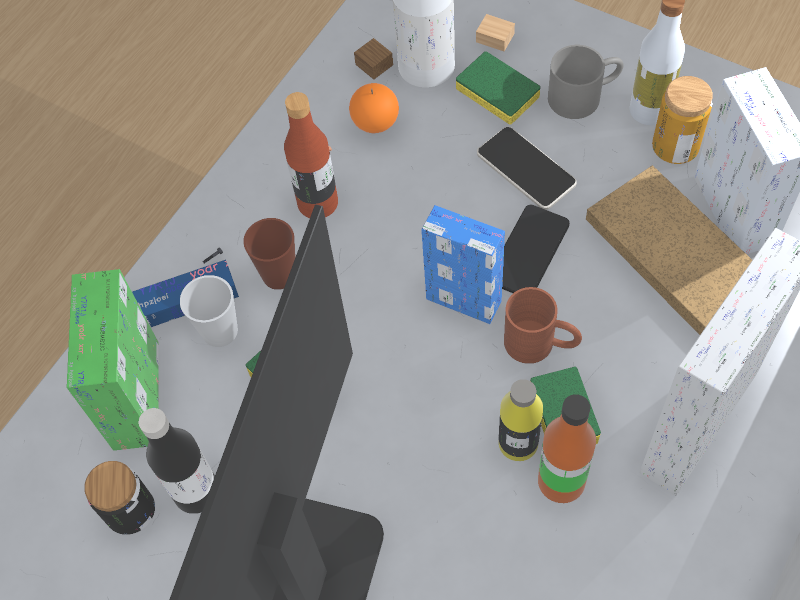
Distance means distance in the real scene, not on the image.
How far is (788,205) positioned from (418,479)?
60.0 cm

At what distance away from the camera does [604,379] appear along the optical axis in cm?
150.7

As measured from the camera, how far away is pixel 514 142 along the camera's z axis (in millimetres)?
1690

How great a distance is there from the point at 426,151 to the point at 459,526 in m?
0.575

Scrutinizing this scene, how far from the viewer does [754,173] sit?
1450mm

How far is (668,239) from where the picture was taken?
1.572 m

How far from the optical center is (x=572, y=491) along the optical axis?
1.394 m

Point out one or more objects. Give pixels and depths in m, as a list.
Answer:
- phone (526, 168): 1.666 m
- block (373, 58): 1.755 m

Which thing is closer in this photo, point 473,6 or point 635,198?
point 635,198

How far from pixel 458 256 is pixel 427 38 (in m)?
0.397

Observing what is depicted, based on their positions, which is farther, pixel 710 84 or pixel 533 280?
pixel 710 84

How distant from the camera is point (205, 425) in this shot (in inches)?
59.31

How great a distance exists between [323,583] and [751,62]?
5.907ft

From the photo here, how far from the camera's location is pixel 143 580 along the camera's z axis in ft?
4.629

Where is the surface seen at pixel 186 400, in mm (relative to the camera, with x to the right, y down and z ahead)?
(-284, 134, 1525)

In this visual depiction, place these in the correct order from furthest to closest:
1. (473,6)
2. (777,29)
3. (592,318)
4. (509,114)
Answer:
(777,29), (473,6), (509,114), (592,318)

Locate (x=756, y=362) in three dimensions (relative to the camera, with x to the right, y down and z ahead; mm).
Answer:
(418, 73, 1344)

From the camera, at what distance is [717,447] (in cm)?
145.4
